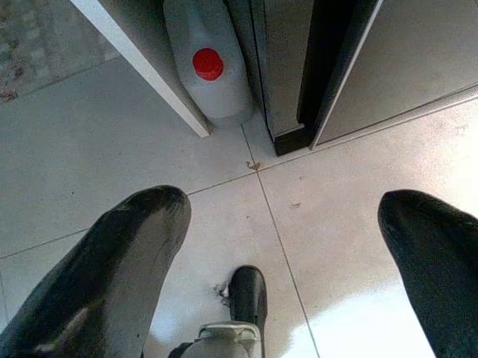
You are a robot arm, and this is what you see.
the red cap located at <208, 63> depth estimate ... 19 inches.
